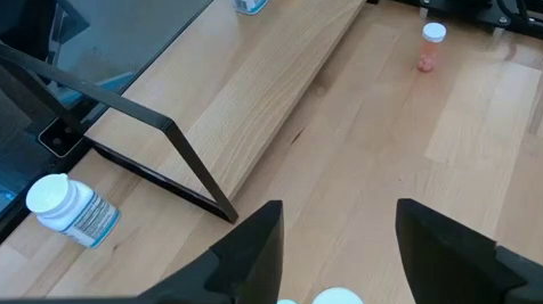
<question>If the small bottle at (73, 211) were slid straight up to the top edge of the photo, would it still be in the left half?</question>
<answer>yes</answer>
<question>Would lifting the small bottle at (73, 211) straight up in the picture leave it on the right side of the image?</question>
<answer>no</answer>
